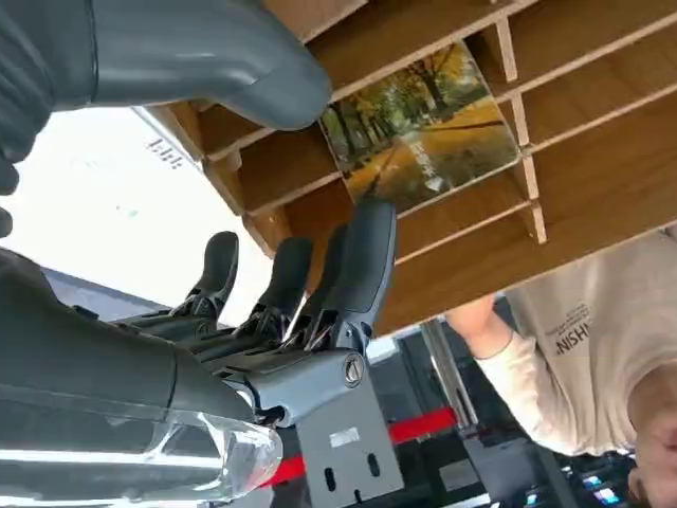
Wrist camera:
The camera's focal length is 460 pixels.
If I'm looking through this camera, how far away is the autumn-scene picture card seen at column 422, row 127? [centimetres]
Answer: About 15.6 centimetres
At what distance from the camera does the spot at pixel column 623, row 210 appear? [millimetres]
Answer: About 200 millimetres
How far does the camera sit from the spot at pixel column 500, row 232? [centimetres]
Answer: About 21.4 centimetres
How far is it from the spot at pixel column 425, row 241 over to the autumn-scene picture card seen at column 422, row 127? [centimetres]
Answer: About 5.3 centimetres
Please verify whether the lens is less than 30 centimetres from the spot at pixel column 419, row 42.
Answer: Yes
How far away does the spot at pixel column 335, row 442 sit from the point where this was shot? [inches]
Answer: About 41.7 inches
